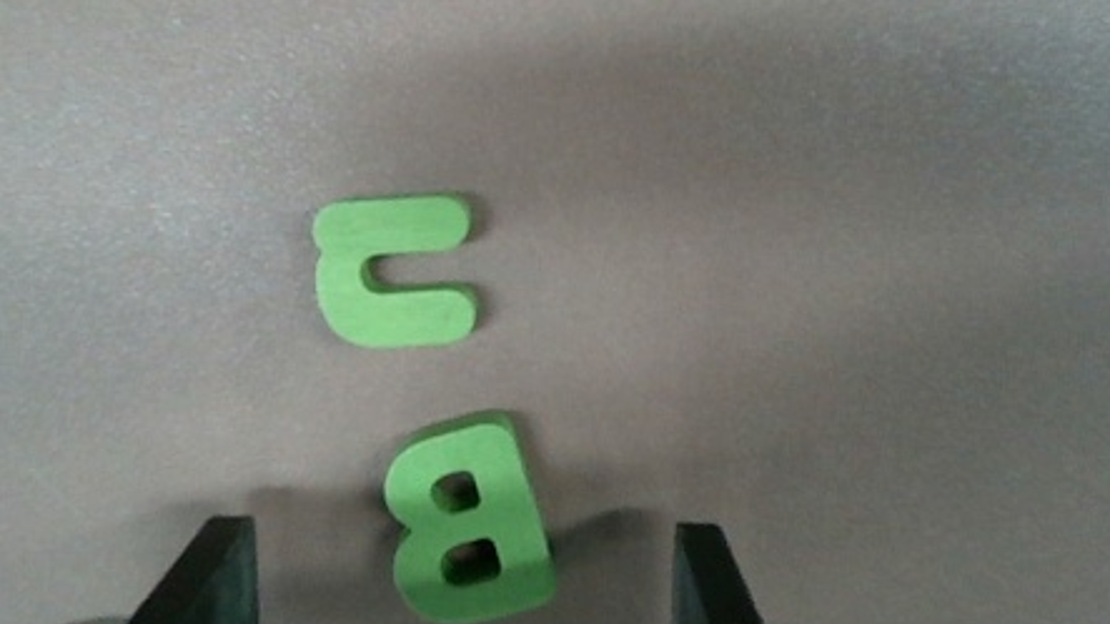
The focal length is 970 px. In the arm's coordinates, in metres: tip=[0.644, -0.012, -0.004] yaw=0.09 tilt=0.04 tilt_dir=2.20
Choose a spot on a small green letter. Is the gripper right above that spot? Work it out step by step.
Small green letter: at (474, 562)
Going straight down, the gripper lands at: (463, 588)
Gap right in the image ≈ 0.003 m
Gap up in the image ≈ 0.006 m
Image right, in the arm's axes = (cos(yaw), sin(yaw)) = (cos(0.09), sin(0.09)) = (0.996, 0.090)
Image up, in the arm's axes = (-sin(yaw), cos(yaw)) = (-0.090, 0.996)
Move = gap right × image right + gap up × image up = 0.003 × (0.996, 0.090) + 0.006 × (-0.090, 0.996) = (0.002, 0.006) m
New position = tip + move = (0.644, -0.012) + (0.002, 0.006) = (0.646, -0.006) m
Distance to move = √(0.002² + 0.006²) = 0.006 m
Lined up (within 0.02 m)? 0.006 < 0.02, so yes
